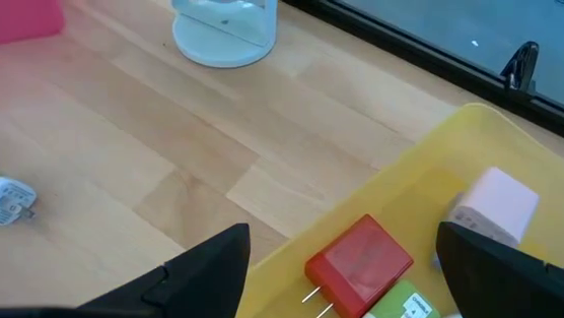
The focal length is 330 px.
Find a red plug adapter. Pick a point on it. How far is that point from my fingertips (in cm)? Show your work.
Where the fingertips would meet: at (350, 239), depth ≈ 10.9 cm
Red plug adapter: at (353, 270), depth ≈ 20.3 cm
Ahead = object depth − fingertip depth = 20.3 − 10.9 = 9.4 cm
Right of the fingertips ≈ 1.1 cm
Down from the fingertips ≈ 3.6 cm
Straight-line distance = √(ahead² + right² + down²) = √(9.4² + 1.1² + 3.6²) = 10.1 cm
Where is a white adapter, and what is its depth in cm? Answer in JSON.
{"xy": [15, 196], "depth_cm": 21.5}
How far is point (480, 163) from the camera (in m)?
0.29
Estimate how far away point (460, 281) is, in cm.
9.2
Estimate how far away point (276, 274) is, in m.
0.22
